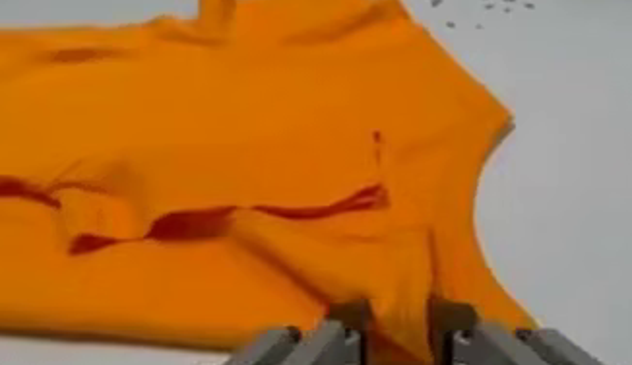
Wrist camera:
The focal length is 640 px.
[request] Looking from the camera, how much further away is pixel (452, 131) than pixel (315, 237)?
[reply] 0.055 m.
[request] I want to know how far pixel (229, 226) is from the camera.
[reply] 0.292 m.
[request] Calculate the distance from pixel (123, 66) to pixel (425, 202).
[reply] 0.259 m.
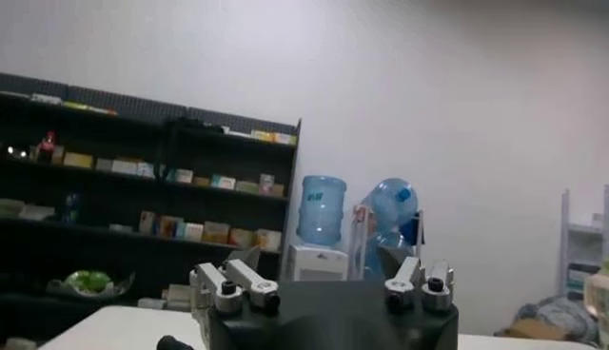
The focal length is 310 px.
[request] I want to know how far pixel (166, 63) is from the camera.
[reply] 2.057 m.
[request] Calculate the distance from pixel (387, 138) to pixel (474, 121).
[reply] 0.715 m.
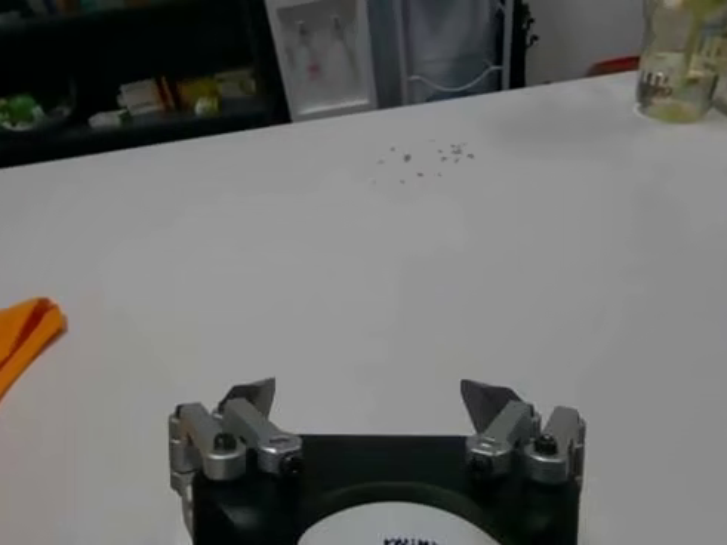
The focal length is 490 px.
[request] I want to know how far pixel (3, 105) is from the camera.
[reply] 1.727 m.
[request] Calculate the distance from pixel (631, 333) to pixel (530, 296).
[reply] 0.069 m.
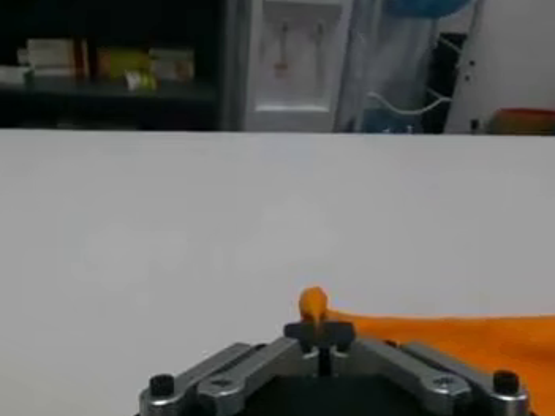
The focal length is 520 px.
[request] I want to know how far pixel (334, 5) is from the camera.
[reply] 1.489 m.
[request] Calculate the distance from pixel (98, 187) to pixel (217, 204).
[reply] 0.110 m.
